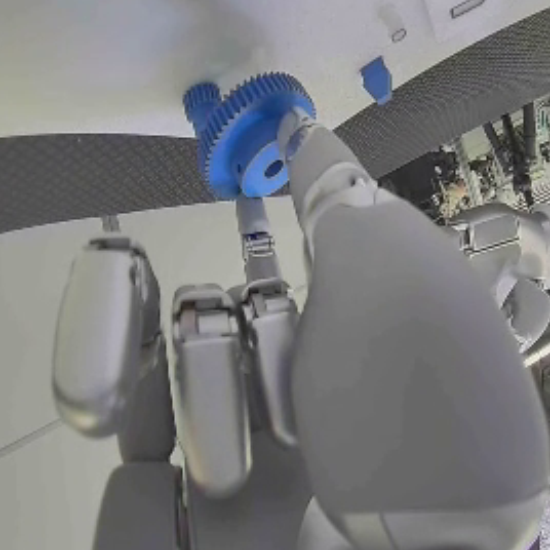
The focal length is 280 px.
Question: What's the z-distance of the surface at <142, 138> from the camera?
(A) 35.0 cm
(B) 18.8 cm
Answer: (B)

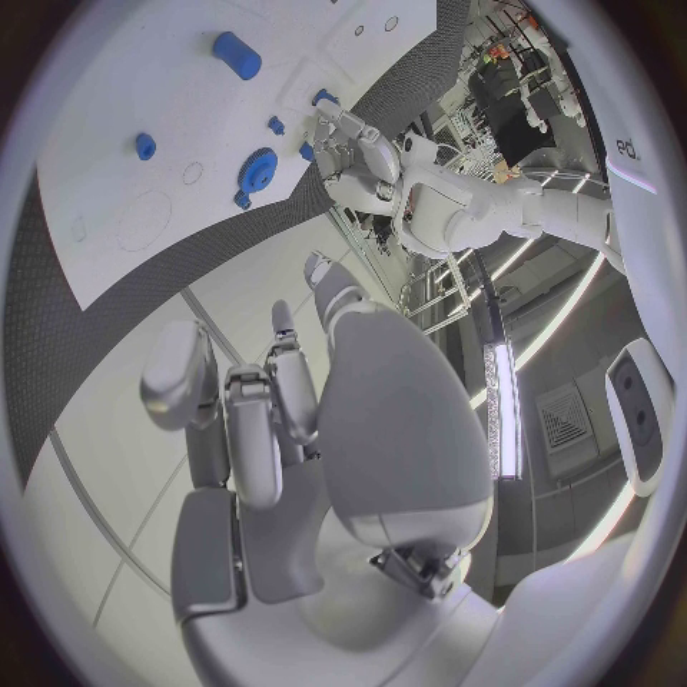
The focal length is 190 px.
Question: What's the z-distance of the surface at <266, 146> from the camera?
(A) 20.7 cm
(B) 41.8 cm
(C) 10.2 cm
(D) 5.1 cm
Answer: (A)

